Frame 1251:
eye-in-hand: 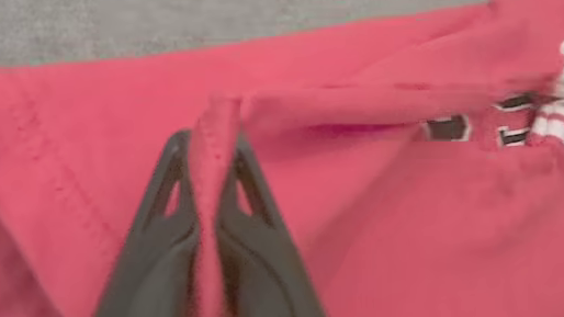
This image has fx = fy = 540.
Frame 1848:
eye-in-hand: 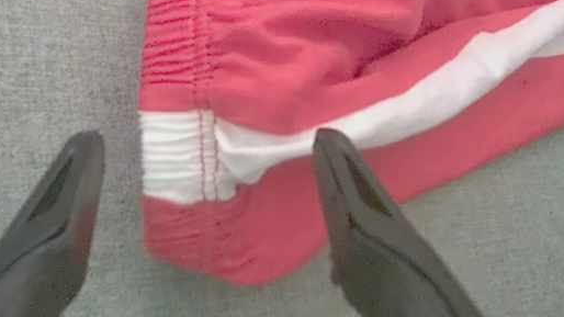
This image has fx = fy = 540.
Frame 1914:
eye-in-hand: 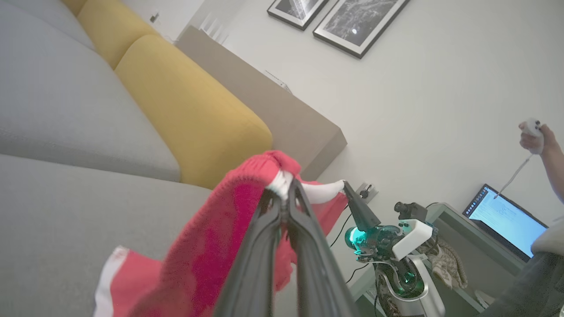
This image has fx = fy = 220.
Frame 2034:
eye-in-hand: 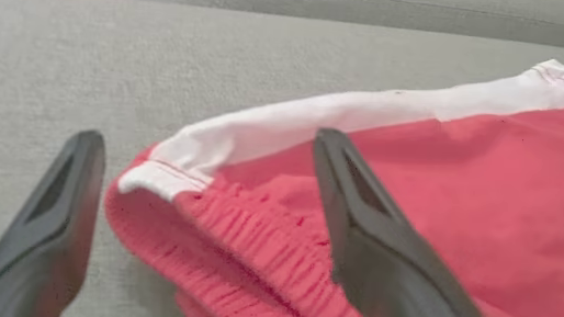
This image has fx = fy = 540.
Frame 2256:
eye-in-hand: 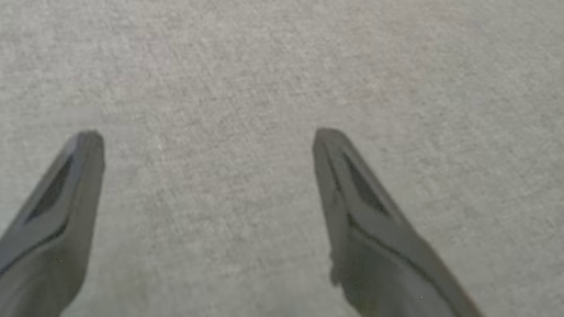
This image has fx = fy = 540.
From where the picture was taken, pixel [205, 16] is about 173 millimetres away.
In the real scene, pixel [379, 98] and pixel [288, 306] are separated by 80 millimetres, point to point.
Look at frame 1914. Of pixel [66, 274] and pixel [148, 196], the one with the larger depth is pixel [148, 196].
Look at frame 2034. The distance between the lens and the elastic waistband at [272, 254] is 148 millimetres.
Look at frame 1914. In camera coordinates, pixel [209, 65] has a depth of 1296 millimetres.
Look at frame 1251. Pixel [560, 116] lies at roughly 299 millimetres from the camera.
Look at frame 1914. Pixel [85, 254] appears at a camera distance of 299 millimetres.
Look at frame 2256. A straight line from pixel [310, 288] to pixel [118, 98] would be 67 millimetres long.
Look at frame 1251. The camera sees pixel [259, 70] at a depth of 174 millimetres.
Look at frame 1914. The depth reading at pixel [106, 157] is 616 millimetres.
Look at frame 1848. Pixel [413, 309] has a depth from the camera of 74 millimetres.
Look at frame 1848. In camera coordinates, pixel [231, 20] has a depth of 117 millimetres.
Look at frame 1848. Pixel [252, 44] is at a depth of 116 millimetres.
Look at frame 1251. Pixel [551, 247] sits 272 millimetres from the camera.
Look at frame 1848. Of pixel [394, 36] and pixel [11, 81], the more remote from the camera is pixel [394, 36].
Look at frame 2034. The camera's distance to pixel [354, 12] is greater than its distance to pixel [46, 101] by 328 millimetres.
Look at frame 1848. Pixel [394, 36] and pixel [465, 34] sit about 57 millimetres from each other.
